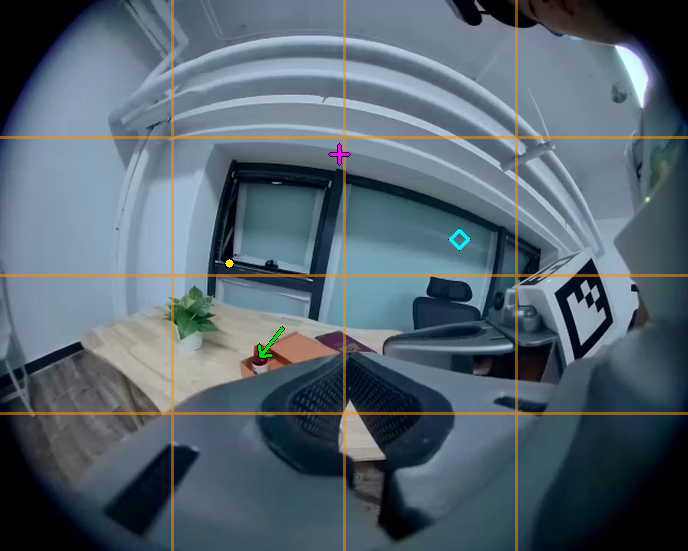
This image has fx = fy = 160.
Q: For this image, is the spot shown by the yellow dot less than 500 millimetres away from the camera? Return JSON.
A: {"result": false}
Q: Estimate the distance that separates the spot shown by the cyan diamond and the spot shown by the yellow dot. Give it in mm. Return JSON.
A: {"result_mm": 2028}
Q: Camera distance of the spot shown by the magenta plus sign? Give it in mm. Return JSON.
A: {"result_mm": 899}
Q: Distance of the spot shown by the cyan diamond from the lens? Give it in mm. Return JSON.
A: {"result_mm": 1291}
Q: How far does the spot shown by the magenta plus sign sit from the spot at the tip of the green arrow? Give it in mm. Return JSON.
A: {"result_mm": 1135}
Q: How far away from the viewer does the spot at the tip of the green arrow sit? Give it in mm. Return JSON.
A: {"result_mm": 393}
